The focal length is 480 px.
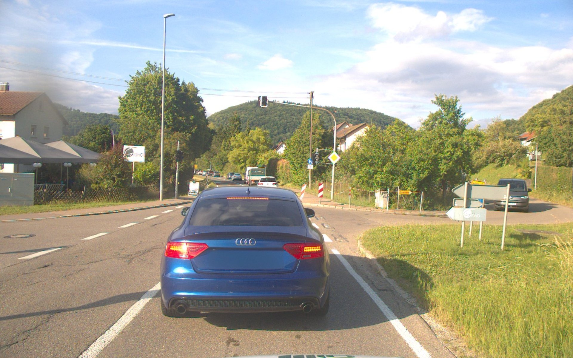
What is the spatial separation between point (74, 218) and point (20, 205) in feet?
17.2

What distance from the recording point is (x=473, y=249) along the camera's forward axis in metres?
11.2

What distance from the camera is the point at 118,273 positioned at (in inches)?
303

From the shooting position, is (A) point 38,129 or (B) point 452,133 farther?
(A) point 38,129

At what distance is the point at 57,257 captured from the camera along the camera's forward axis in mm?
9478

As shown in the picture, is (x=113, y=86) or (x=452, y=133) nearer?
(x=452, y=133)

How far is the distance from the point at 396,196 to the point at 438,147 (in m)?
4.54

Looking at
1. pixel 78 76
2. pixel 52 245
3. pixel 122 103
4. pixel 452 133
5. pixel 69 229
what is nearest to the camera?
pixel 52 245

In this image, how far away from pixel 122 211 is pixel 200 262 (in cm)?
1861

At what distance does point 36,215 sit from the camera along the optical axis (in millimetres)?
19742

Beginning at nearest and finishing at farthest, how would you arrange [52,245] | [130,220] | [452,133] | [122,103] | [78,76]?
[52,245], [130,220], [452,133], [78,76], [122,103]

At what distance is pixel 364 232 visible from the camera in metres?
13.2

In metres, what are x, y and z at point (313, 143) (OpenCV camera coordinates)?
(2.43, -3.49, 53.48)

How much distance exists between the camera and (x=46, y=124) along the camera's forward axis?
52204 millimetres

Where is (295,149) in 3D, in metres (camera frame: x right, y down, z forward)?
(0.42, -2.94, 55.37)

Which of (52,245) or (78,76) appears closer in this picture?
(52,245)

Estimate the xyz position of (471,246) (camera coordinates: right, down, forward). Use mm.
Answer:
(4314, 1602, 11532)

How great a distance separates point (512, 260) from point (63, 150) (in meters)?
34.0

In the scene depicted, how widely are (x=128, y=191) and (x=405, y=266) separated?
23984 mm

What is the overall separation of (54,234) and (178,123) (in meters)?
56.5

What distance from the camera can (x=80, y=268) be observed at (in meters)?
8.35

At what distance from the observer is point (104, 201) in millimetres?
27022

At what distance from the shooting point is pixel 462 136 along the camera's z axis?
93.7ft
